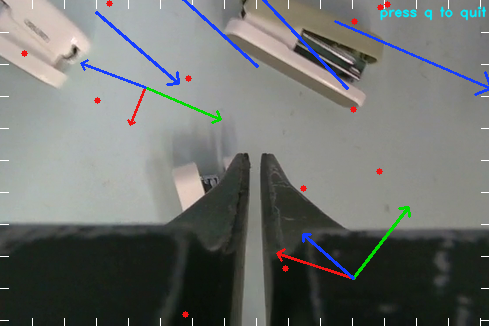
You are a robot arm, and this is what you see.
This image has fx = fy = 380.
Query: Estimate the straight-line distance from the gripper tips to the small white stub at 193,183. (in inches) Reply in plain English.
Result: My estimate: 4.1 inches.
